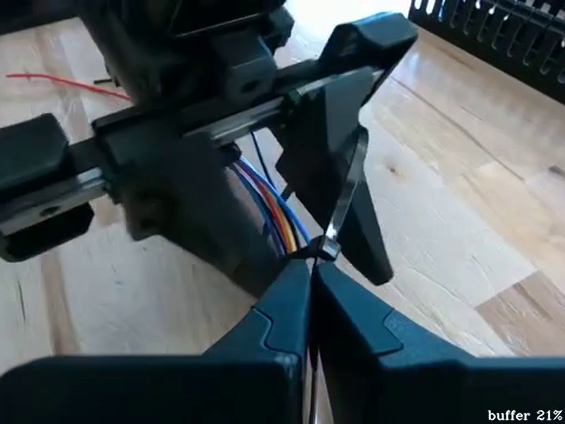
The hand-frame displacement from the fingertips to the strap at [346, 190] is 1.4 centimetres right, 1.6 centimetres up and 3.1 centimetres forward.
